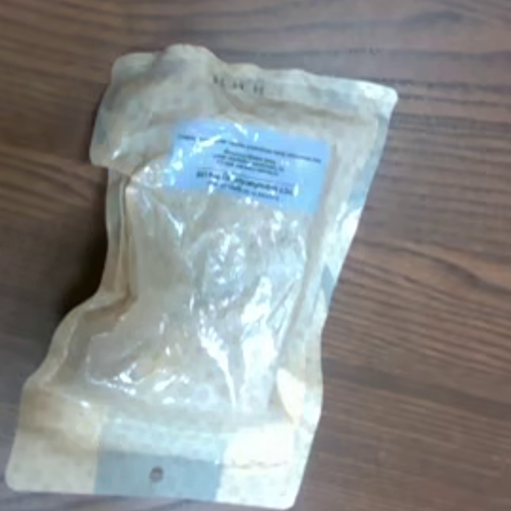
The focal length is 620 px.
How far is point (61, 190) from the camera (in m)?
0.319
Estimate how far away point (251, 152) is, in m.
0.282
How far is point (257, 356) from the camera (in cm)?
29.8
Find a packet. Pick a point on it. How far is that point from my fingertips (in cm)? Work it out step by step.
Where the fingertips would meet: pixel (179, 418), depth ≈ 9.5 cm
Packet: pixel (171, 394), depth ≈ 29.4 cm
Ahead = object depth - fingertip depth = 29.4 - 9.5 = 19.9 cm
Right of the fingertips ≈ -0.6 cm
Down from the fingertips ≈ 5.9 cm
Total distance = sqrt(ahead^2 + right^2 + down^2) = sqrt(19.9^2 + (-0.6)^2 + 5.9^2) = 20.8 cm
